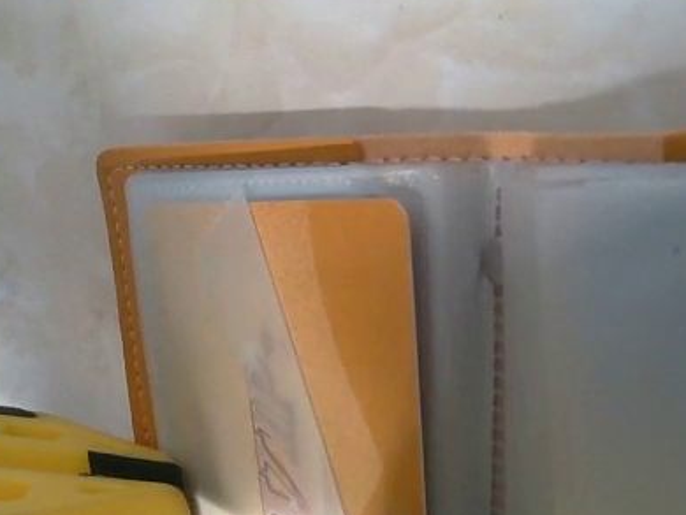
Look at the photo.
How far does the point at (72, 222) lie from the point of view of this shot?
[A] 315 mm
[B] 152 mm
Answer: B
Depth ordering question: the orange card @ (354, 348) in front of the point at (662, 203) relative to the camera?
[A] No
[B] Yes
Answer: A
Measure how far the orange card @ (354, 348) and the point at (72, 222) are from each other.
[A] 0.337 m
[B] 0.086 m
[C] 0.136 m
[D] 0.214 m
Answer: B
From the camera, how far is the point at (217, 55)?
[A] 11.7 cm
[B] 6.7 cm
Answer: A
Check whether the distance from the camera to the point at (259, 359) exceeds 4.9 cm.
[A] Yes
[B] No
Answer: A
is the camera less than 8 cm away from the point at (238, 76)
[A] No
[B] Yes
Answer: A
